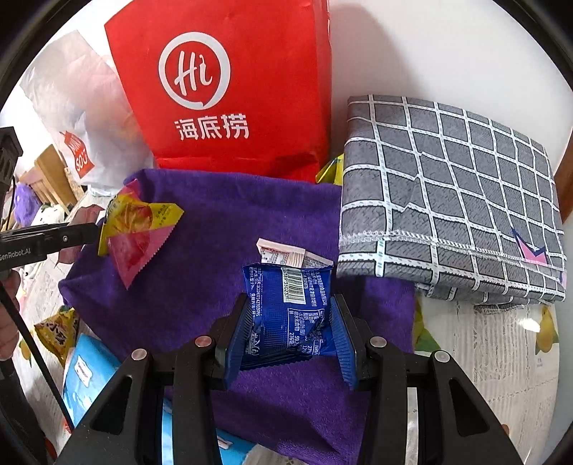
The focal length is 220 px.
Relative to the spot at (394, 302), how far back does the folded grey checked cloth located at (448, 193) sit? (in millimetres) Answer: The folded grey checked cloth located at (448, 193) is 25 millimetres farther back.
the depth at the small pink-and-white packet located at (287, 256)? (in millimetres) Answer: Looks like 170 millimetres.
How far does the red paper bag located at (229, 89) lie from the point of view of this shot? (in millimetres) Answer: Estimated at 150 millimetres.
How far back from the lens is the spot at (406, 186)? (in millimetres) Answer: The spot at (406, 186) sits about 160 millimetres away.
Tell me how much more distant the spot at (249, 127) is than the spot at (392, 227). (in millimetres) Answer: Close to 39 millimetres.
